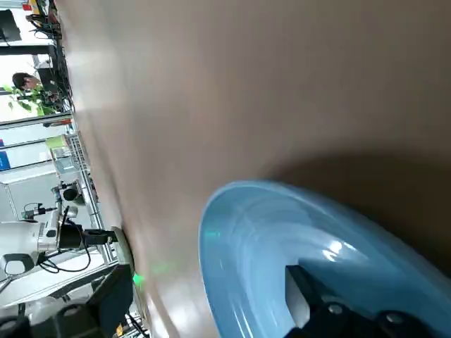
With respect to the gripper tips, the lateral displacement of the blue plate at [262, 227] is 29 mm to the right.
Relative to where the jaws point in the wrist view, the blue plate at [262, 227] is 22 mm up.
